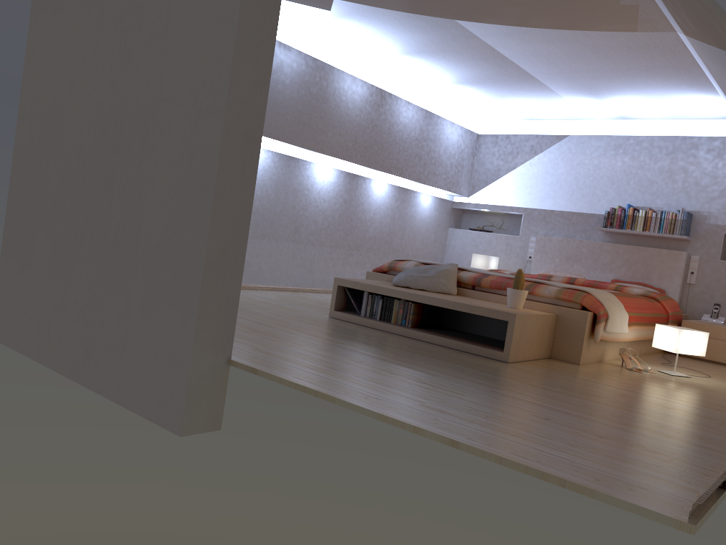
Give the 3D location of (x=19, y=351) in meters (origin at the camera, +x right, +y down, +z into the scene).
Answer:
(-1.98, 0.45, 3.68)

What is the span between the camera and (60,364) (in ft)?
11.0

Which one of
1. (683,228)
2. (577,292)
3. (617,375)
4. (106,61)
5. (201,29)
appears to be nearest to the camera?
(201,29)

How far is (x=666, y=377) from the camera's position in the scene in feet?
14.0

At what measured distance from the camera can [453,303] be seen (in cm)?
414

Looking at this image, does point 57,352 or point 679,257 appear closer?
point 57,352

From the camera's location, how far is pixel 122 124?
3.12 m

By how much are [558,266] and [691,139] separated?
1911 mm

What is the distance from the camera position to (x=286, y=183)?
611 centimetres

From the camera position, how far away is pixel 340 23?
17.5 feet

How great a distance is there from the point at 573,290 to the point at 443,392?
207cm

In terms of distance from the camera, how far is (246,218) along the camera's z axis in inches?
110

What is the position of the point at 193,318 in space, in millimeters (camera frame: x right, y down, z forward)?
(-714, 195, 2679)

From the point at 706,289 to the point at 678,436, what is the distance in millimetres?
4516

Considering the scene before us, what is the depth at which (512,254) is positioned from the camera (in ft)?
25.8

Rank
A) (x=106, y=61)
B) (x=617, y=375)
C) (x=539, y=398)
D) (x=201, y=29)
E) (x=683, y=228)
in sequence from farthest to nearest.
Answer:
(x=683, y=228)
(x=617, y=375)
(x=106, y=61)
(x=539, y=398)
(x=201, y=29)

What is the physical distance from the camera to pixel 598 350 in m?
4.50

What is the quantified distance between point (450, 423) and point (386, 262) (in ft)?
17.3

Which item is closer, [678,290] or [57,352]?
[57,352]

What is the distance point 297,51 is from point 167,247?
11.2 ft

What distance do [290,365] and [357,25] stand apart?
3.51 m

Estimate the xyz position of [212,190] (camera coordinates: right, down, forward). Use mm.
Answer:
(-625, -339, 2646)

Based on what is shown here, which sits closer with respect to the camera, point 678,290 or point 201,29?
point 201,29
